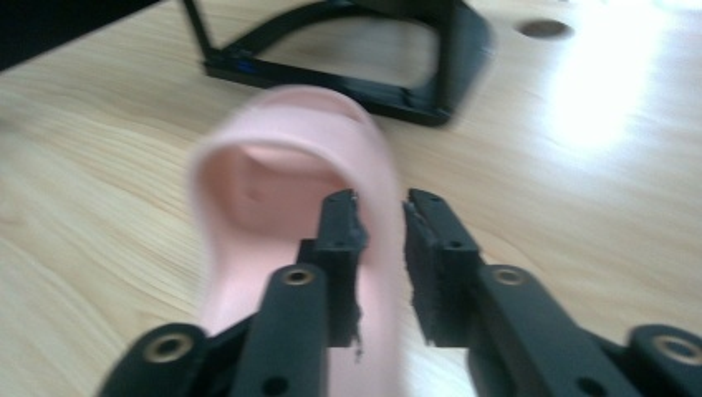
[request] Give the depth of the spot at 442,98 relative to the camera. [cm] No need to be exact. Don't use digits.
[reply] twenty-six centimetres
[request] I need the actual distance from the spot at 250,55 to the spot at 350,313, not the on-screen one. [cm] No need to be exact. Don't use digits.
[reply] thirty-seven centimetres
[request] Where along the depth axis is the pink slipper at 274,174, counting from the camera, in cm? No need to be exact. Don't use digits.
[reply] twenty-three centimetres
